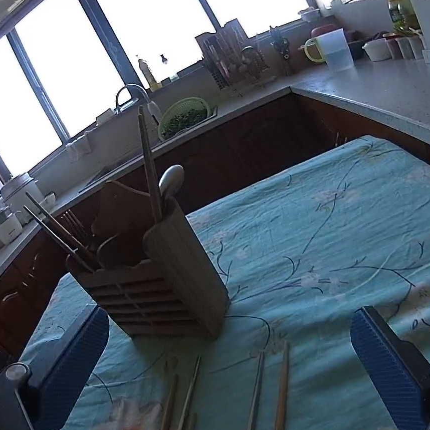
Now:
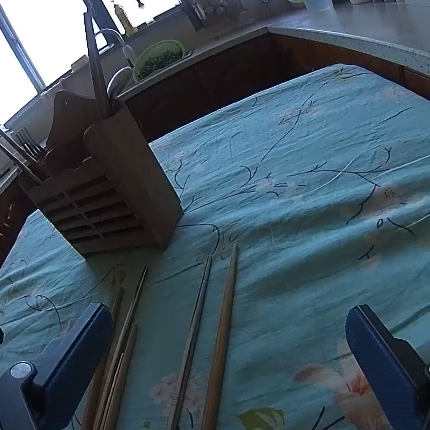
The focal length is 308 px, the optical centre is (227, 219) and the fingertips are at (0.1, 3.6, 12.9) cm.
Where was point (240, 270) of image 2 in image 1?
[291, 366]
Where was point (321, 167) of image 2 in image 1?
[361, 263]
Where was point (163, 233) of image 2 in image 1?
[214, 325]
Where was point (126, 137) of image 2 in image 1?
[179, 238]
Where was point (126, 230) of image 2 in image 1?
[178, 321]
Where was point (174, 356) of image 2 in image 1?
out of view
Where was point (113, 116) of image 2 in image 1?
[168, 219]
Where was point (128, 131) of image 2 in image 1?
[181, 232]
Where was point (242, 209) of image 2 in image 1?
[289, 305]
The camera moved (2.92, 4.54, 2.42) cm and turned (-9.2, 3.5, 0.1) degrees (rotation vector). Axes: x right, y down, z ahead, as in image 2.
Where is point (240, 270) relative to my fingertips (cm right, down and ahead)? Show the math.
Match in image 1: (291, 366)
Lens distortion: too large to triangulate
Depth ≈ 22.7 cm
Right of the camera = (x - centre x) * depth / focal length = (240 - 227) * 22.7 / 308 = 1.0 cm
Down from the camera = (y - centre y) * depth / focal length = (270 - 219) * 22.7 / 308 = 3.8 cm
Offset = (right, down, depth) - fingertips = (1.0, 3.8, 22.7) - (0.1, 3.6, 12.9) = (0.9, 0.2, 9.8) cm
If I closed now, would that point be between the fingertips? no
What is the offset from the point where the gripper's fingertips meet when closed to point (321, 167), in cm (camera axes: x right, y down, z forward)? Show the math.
Match in image 1: (361, 263)
Lens distortion: too large to triangulate
Depth ≈ 27.6 cm
Right of the camera ≈ 8.8 cm
Down from the camera ≈ -4.8 cm
Offset = (right, down, depth) - fingertips = (8.8, -4.8, 27.6) - (0.1, 3.6, 12.9) = (8.7, -8.4, 14.7) cm
If I closed now, would that point be between the fingertips? no
